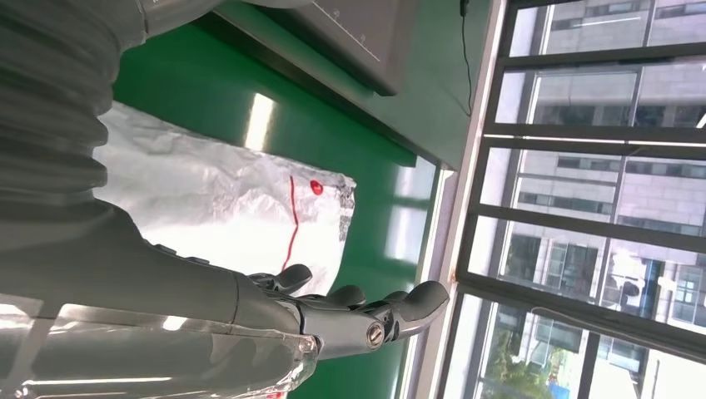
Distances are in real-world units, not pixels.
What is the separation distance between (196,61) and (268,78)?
0.274 ft

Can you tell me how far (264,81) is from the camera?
396 millimetres

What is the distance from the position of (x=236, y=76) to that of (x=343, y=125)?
7.02 inches

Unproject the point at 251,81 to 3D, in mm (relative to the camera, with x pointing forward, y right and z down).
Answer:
(383, -108, -131)

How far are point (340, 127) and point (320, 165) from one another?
65 millimetres

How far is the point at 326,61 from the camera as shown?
399mm

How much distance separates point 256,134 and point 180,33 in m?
0.12

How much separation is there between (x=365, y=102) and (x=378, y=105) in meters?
0.03

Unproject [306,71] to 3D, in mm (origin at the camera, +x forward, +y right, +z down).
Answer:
(382, -48, -143)

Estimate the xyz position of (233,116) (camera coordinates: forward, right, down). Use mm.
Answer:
(374, -124, -92)

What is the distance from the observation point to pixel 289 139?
0.44 m

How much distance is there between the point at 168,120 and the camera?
1.064 ft

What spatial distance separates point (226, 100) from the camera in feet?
1.20

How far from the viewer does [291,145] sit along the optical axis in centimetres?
44.3

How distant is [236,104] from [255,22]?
86mm

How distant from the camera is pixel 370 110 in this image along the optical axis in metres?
0.48

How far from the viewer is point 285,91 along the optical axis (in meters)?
0.42

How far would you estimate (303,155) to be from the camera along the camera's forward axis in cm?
46.3
